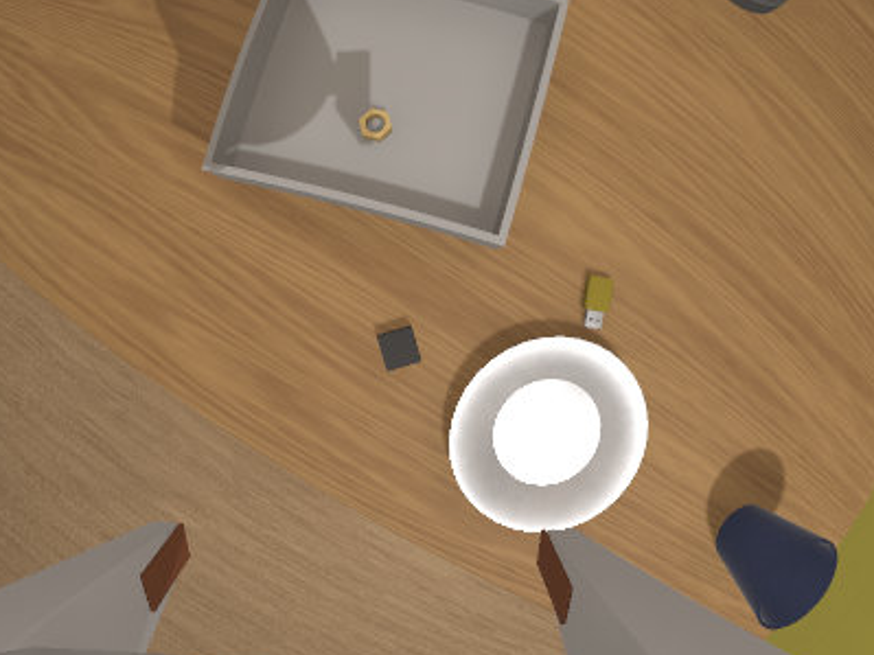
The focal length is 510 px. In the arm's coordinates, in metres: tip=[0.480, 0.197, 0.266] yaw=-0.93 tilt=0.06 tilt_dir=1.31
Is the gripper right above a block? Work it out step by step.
Block: pixel (399, 349)
Going straight down, the gripper lands at: (402, 356)
Error right in the picture ≈ -0.001 m
Error up in the picture ≈ 0.005 m
Picture right, in the arm's axes = (cos(yaw), sin(yaw)) = (cos(-0.93), sin(-0.93)) = (0.598, -0.802)
Picture up, in the arm's axes = (-sin(yaw), cos(yaw)) = (0.802, 0.598)
Move = error right * picture right + error up * picture up = -0.001 * (0.598, -0.802) + 0.005 * (0.802, 0.598) = (0.003, 0.004) m
Target = tip + move = (0.480, 0.197) + (0.003, 0.004) = (0.483, 0.201) m
Length of the move = sqrt(0.003^2 + 0.004^2) = 0.005 m
Lined up (within 0.02 m)? 0.005 < 0.02, so yes
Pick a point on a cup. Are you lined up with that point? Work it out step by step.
Cup: pixel (759, 557)
Going straight down, the gripper lands at: (402, 356)
Error right in the picture ≈ 0.262 m
Error up in the picture ≈ -0.140 m
Picture right, in the arm's axes = (cos(yaw), sin(yaw)) = (cos(-0.93), sin(-0.93)) = (0.598, -0.802)
Picture up, in the arm's axes = (-sin(yaw), cos(yaw)) = (0.802, 0.598)
Move = error right * picture right + error up * picture up = 0.262 * (0.598, -0.802) + (-0.140) * (0.802, 0.598) = (0.044, -0.294) m
Target = tip + move = (0.480, 0.197) + (0.044, -0.294) = (0.524, -0.097) m
Length of the move = sqrt(0.044^2 + (-0.294)^2) = 0.297 m
Lined up (within 0.02 m)? 0.297 >= 0.02, so no
